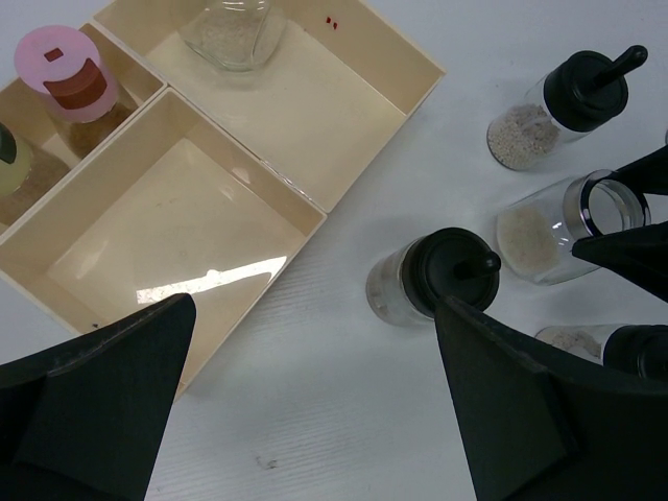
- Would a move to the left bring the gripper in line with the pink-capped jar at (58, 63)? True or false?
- True
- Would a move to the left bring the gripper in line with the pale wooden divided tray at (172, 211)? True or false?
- True
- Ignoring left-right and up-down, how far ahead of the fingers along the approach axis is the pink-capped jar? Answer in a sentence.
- Measured along the approach axis, the fingertips are short of the pink-capped jar by 157 millimetres.
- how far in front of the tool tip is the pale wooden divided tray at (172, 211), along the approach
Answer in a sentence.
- Along the gripper's pointing direction, the pale wooden divided tray at (172, 211) lies ahead of the fingertips by 164 millimetres.
